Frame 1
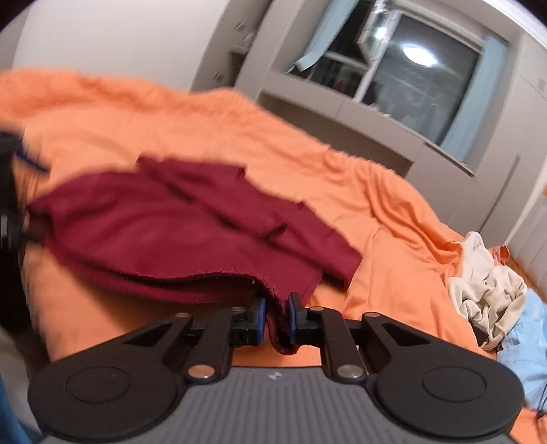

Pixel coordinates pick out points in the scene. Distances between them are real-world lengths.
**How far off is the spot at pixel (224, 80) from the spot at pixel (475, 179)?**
2.439 m

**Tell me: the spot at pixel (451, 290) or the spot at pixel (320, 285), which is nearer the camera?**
the spot at pixel (320, 285)

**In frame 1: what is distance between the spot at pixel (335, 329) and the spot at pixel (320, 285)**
0.323 m

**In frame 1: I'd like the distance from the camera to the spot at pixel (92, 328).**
0.149 m

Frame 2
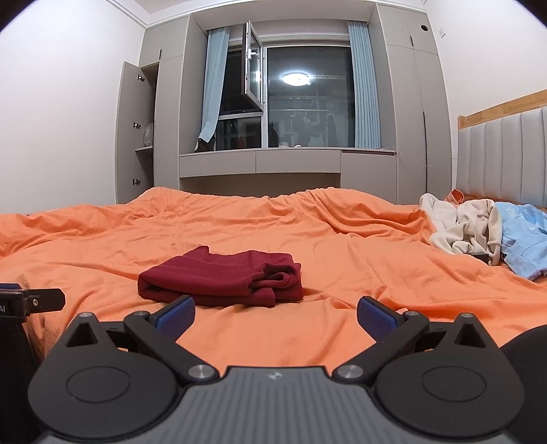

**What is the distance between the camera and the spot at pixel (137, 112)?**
2.055 m

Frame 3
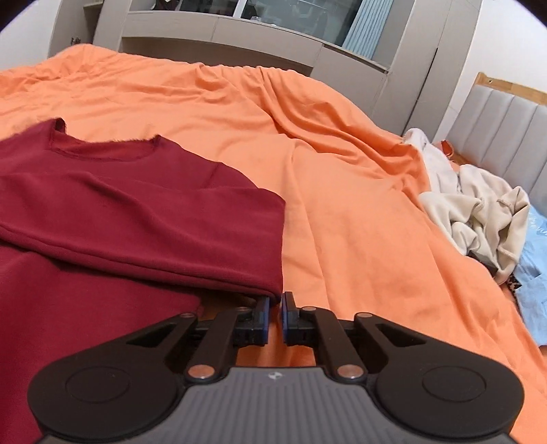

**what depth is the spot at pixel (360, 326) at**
0.085 m

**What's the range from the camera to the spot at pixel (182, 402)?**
0.043 m

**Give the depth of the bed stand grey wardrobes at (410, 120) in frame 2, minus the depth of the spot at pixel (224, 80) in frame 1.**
-0.424 m

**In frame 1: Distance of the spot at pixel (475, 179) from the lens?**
1.424 m

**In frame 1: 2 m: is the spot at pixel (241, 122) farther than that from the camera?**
no

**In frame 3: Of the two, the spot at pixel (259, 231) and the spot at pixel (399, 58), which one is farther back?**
the spot at pixel (399, 58)

